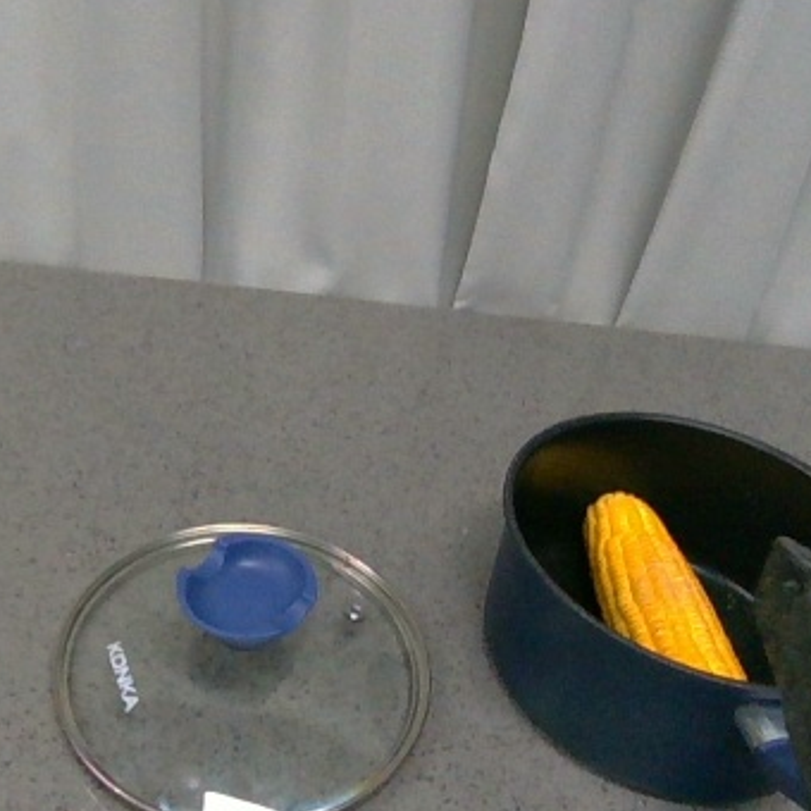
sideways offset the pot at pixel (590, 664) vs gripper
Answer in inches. Right by 4.7 in
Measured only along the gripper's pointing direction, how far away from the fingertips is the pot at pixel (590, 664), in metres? 0.191 m
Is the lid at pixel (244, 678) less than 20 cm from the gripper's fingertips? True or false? False
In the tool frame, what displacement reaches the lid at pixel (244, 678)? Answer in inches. Left by 0.8 in, down by 10.3 in, forward by 9.0 in
